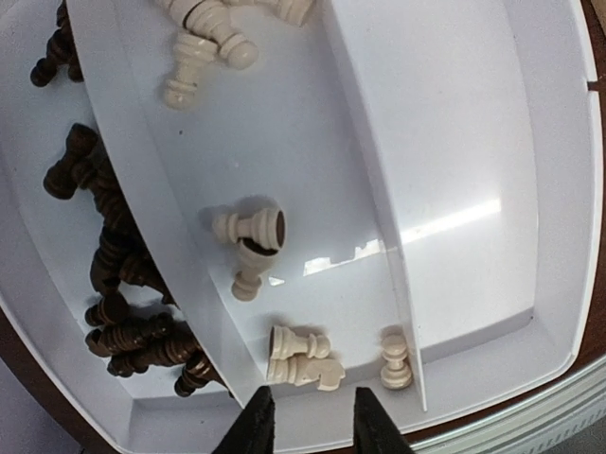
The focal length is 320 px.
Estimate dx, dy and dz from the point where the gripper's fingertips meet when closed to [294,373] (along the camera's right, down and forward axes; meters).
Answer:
(-0.010, 0.013, 0.051)

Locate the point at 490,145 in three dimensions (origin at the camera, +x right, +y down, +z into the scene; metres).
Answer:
(0.075, -0.038, 0.115)

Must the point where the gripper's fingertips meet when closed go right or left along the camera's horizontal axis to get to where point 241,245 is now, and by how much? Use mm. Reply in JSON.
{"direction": "left", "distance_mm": 28}

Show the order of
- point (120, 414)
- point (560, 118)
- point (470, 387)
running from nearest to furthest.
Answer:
point (560, 118) < point (470, 387) < point (120, 414)

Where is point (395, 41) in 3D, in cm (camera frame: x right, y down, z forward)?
(3.1, -7.2, 10.1)

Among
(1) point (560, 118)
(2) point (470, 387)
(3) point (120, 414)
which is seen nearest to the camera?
(1) point (560, 118)

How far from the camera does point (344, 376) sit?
0.151 metres

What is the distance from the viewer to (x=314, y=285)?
139 millimetres

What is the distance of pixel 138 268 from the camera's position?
0.121 meters

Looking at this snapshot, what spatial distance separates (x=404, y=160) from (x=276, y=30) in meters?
0.069

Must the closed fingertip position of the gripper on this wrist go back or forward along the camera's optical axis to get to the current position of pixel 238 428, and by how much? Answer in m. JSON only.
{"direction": "back", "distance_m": 0.026}

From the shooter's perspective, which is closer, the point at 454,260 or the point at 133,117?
the point at 133,117

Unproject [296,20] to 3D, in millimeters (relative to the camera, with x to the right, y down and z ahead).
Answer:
(-5, -73, 92)

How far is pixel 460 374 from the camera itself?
141mm

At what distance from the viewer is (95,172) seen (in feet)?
0.360

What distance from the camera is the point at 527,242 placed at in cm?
13.2

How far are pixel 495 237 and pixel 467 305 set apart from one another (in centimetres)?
3.7

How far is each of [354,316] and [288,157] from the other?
7.8 centimetres

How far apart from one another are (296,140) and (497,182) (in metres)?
0.087

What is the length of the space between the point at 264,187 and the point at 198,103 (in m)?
0.042

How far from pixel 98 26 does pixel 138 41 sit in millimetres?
18

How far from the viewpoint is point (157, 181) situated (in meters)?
0.113

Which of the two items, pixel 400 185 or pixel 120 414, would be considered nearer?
pixel 400 185

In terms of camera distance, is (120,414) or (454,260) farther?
(120,414)

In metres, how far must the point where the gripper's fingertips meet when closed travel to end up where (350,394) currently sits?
0.068

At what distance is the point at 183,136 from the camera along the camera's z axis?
0.114m

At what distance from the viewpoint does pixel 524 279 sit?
0.140 metres
